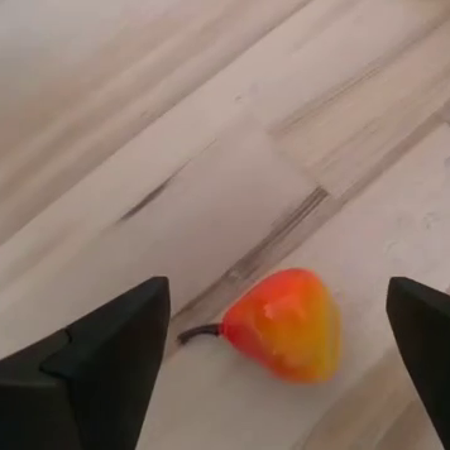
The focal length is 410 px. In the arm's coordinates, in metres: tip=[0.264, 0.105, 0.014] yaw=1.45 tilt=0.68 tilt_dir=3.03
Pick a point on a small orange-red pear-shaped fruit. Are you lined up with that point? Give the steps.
Small orange-red pear-shaped fruit: at (281, 325)
Where the gripper would land if lowered straight down: (282, 299)
Gap right in the picture ≈ 0.000 m
Gap up in the picture ≈ -0.006 m
Picture right, in the arm's axes = (cos(yaw), sin(yaw)) = (cos(1.45), sin(1.45)) = (0.121, 0.993)
Picture up, in the arm's axes = (-sin(yaw), cos(yaw)) = (-0.993, 0.121)
Move = gap right × picture right + gap up × picture up = 0.000 × (0.121, 0.993) + (-0.006) × (-0.993, 0.121) = (0.006, -0.001) m
Target = tip + move = (0.264, 0.105) + (0.006, -0.001) = (0.270, 0.104) m
Distance to move = √(0.006² + (-0.001)²) = 0.006 m
Lined up (within 0.02 m)? 0.006 < 0.02, so yes
